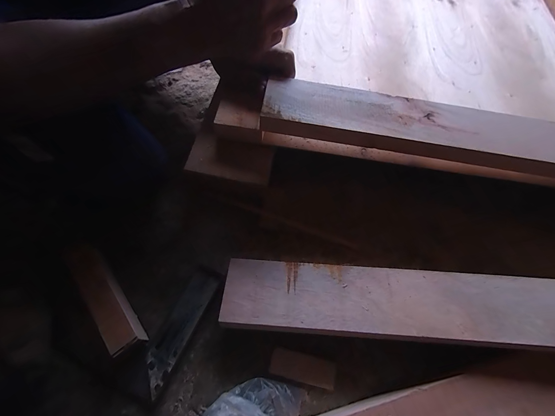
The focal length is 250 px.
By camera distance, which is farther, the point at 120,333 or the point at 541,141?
the point at 541,141

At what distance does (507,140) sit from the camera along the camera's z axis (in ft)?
1.107

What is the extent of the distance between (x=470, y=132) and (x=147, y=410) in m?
0.531

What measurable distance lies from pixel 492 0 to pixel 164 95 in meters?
0.785

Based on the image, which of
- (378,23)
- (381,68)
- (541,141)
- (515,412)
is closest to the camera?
(515,412)

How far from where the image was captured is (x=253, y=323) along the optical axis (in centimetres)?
28.0

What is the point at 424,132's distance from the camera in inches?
13.02

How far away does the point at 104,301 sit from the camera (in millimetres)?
289

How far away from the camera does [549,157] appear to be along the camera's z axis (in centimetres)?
32.5

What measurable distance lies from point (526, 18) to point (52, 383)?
1063mm

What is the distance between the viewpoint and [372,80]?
0.448 m

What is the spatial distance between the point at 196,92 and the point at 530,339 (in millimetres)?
640

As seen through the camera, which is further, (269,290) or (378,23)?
(378,23)

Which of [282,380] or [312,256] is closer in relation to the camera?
[282,380]

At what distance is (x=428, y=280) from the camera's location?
313mm

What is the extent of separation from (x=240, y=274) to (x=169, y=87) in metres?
0.433

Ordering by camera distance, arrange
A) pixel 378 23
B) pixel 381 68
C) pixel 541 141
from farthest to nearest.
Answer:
pixel 378 23
pixel 381 68
pixel 541 141

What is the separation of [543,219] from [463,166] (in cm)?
17.0

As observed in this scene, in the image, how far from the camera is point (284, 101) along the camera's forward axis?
1.095 feet

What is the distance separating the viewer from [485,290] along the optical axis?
0.305m

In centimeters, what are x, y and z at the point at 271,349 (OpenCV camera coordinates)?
(-0.7, 17.7, 30.9)

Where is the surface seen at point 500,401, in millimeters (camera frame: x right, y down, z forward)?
(242, 210, 269)

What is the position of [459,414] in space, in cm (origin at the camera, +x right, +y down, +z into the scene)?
(19.4, 22.0, 26.3)
